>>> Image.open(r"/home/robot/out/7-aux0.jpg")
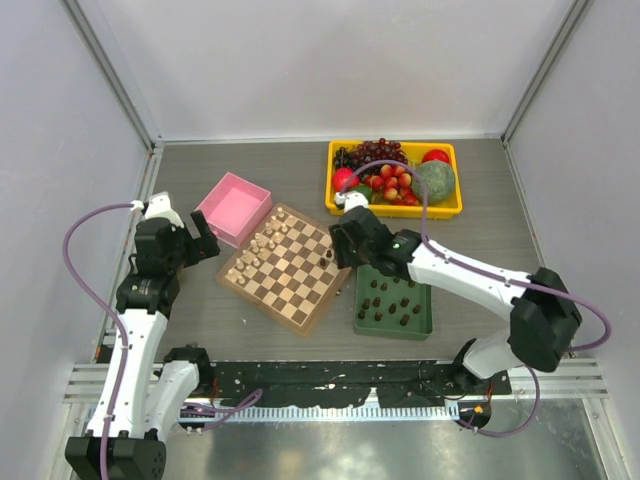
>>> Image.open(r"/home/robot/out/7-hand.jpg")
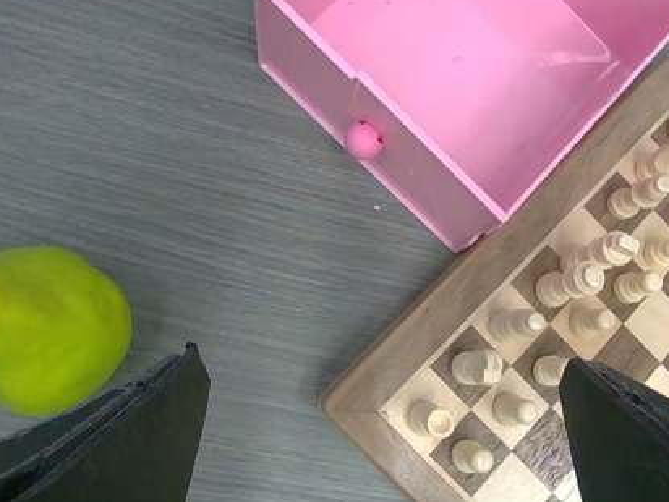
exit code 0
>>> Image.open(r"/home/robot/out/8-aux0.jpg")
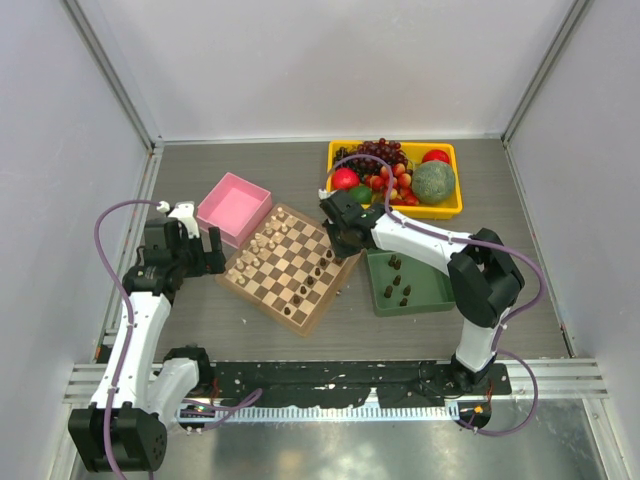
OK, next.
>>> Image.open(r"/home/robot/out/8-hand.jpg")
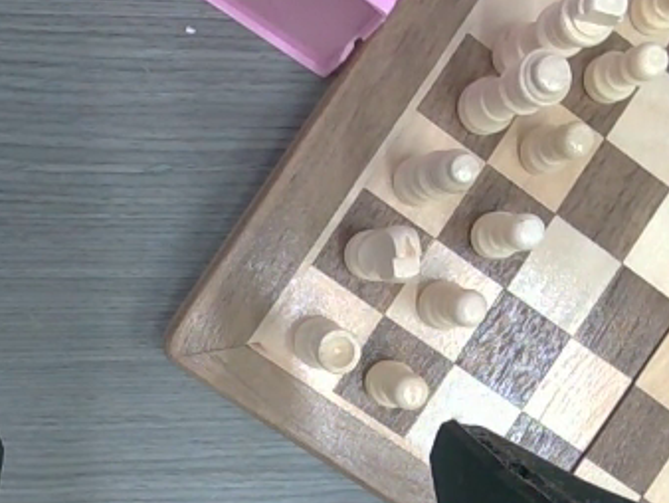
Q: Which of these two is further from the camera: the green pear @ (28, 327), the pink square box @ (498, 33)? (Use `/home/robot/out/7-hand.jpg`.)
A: pink square box
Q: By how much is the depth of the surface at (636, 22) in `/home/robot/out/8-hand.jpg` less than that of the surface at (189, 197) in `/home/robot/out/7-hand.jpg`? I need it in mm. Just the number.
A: 55
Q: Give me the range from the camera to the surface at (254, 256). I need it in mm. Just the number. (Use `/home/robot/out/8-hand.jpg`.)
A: 249
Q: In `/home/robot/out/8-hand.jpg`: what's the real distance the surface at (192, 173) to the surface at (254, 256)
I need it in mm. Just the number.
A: 43
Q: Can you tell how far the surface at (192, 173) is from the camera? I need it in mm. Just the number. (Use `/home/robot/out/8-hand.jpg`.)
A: 271
